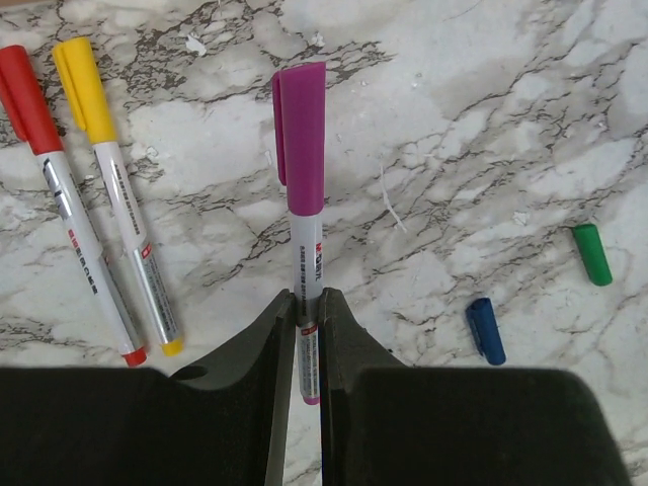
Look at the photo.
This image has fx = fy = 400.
Is the pen at <73, 55> to the right of the blue cap at <480, 314> or to the left of it, in the image? Format: JSON
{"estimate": "left"}
Direction check: does moving the blue cap at <480, 314> to the magenta cap at <298, 86> mean going left or right in the image? Format: JSON
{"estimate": "left"}
For the magenta cap at <298, 86> to reach the blue cap at <480, 314>, which depth direction relative to the camera is needed: farther or closer? Format: JSON
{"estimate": "farther"}
For the magenta cap at <298, 86> to reach the pen at <73, 55>, which depth direction relative to the camera is needed: farther or closer? Format: JSON
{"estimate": "farther"}
For the magenta cap at <298, 86> to reach the blue cap at <480, 314>, which vertical direction in the image does it need to move? Format: JSON
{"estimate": "down"}
Up or down: where is the blue cap at <480, 314> in the image relative to the pen at <73, 55>? Format: JSON
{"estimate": "down"}
Quick check: is the magenta cap at <298, 86> less than 3 centimeters wide? Format: JSON
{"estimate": true}
